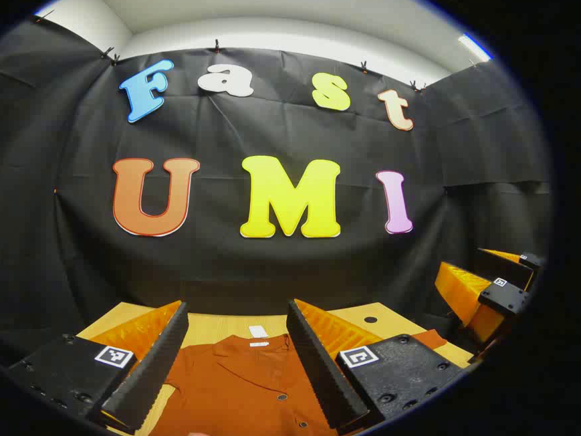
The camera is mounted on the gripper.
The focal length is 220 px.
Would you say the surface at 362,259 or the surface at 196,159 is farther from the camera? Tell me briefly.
The surface at 362,259, it's more distant.
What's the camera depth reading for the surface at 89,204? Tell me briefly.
Looks like 49.4 cm.
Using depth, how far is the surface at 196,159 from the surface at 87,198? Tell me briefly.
They're about 44.4 cm apart.
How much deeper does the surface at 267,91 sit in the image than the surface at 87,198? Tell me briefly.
23.7 cm behind.
